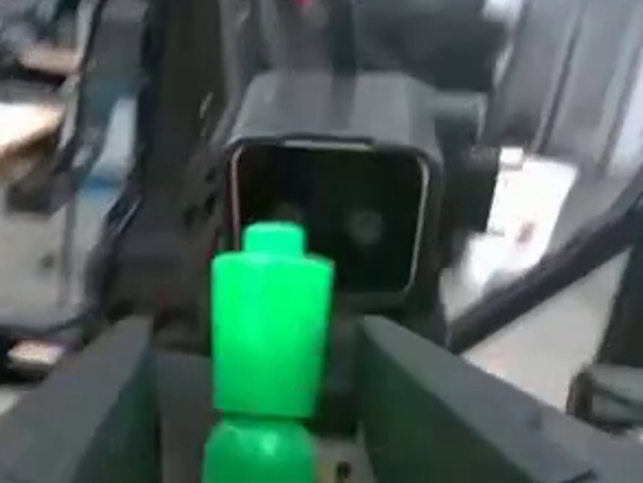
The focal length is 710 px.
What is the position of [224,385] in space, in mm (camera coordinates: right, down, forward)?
(-15, 21, 106)

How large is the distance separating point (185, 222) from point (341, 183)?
0.152 m

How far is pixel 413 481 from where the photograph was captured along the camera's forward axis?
89 millimetres

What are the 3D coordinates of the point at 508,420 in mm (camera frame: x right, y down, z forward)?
(18, 18, 76)

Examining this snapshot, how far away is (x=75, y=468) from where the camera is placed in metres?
0.060

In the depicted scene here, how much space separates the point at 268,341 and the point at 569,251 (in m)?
0.473

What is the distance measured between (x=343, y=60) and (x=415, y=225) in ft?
0.246

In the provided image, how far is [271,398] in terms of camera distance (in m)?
0.103

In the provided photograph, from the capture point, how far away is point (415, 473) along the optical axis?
8.8 centimetres

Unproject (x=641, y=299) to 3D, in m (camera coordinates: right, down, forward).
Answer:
(0.218, 0.040, 0.540)

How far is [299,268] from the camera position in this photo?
10.4 centimetres

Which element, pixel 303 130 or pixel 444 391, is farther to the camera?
pixel 303 130

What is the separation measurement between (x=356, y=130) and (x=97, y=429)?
0.105 meters

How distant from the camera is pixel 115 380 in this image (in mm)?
79

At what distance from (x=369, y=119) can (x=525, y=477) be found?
108 mm

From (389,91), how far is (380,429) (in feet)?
0.327

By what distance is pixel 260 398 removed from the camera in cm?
10.3

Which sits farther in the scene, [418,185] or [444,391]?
[418,185]

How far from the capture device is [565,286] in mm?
538

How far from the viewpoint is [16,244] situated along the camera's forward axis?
8.624 ft
